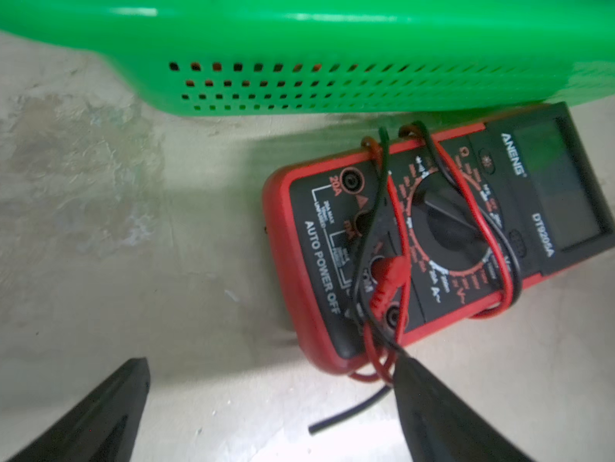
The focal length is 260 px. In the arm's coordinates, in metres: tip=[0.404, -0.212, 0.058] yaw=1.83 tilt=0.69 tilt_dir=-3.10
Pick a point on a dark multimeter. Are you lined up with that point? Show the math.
Dark multimeter: pixel (519, 156)
Spot straight below the gripper: (260, 346)
Offset right in the image ≈ 0.126 m
Offset up in the image ≈ 0.086 m
Image right, in the arm's axes = (cos(yaw), sin(yaw)) = (cos(1.83), sin(1.83)) = (-0.256, 0.967)
Image up, in the arm's axes = (-sin(yaw), cos(yaw)) = (-0.967, -0.256)
Move = offset right × image right + offset up × image up = 0.126 × (-0.256, 0.967) + 0.086 × (-0.967, -0.256) = (-0.115, 0.100) m
Target = tip + move = (0.404, -0.212) + (-0.115, 0.100) = (0.289, -0.112) m
Length of the move = √((-0.115)² + 0.100²) = 0.152 m
Lined up (within 0.02 m)? 0.152 ≥ 0.02, so no
